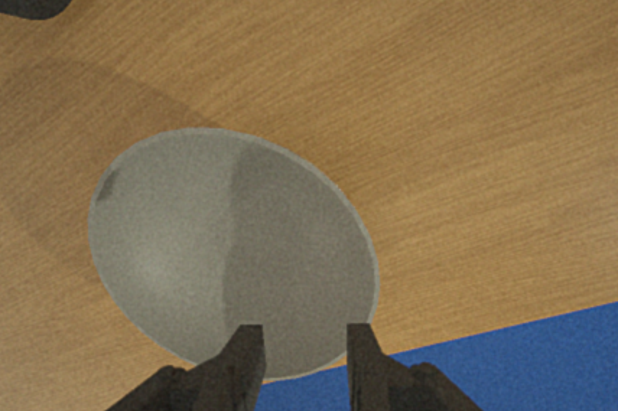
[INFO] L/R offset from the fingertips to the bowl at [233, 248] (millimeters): left by 72
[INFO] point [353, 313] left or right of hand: right
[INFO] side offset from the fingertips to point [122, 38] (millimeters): left by 123
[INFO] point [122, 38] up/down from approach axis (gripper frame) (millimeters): up by 143
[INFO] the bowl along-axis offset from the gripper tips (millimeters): 131
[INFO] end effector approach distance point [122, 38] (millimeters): 115
